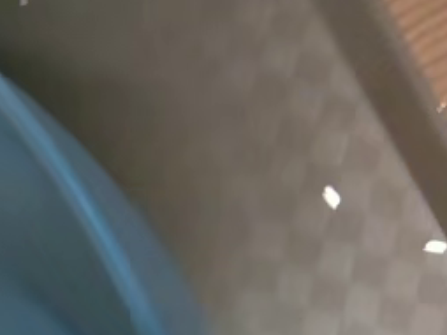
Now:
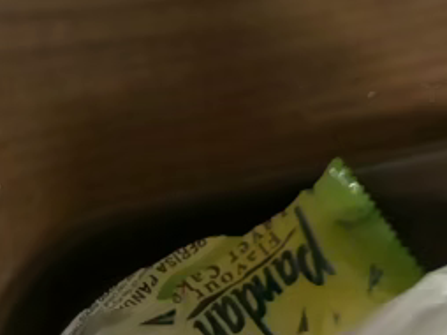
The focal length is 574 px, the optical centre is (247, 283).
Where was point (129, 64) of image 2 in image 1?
out of view
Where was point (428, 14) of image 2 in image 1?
out of view
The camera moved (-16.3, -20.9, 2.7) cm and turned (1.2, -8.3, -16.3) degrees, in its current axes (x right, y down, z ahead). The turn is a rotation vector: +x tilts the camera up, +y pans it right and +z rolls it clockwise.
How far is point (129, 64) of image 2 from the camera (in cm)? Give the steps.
Same point in image 1: out of view, so can't triangulate
Depth by eye ~ 17.4 cm
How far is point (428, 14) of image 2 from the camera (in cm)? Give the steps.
Same point in image 1: out of view, so can't triangulate
Depth by eye ~ 18.0 cm
